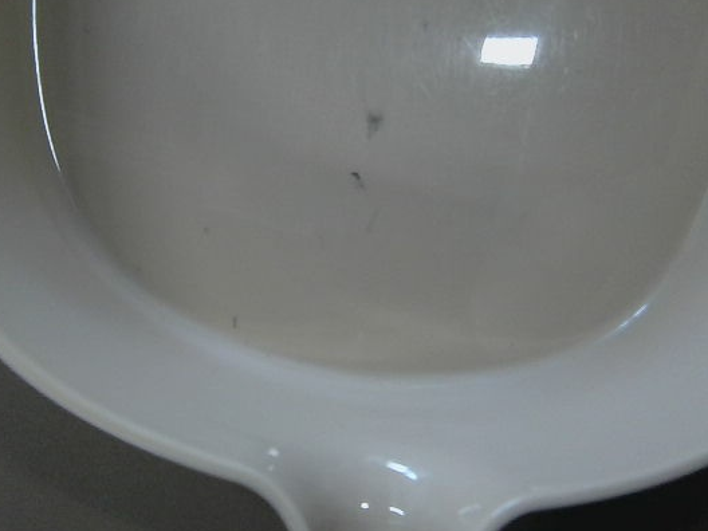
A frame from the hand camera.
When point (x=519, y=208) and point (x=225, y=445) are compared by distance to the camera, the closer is point (x=225, y=445).
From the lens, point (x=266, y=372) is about 16.2 cm away.
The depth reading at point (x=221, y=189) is 17.0 cm.
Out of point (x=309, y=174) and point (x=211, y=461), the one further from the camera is point (x=309, y=174).
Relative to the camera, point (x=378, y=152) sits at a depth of 17.5 cm.
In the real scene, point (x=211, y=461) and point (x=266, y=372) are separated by 3.9 cm, point to point.
